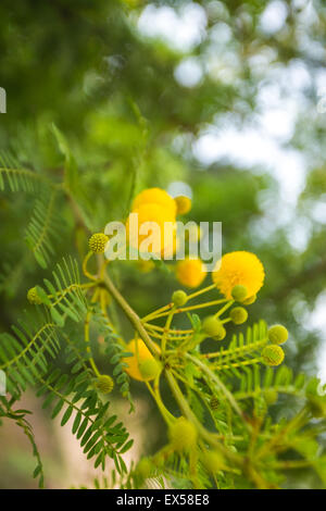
width of the yellow flower ball at 155,233 in scene: 0.5 inches
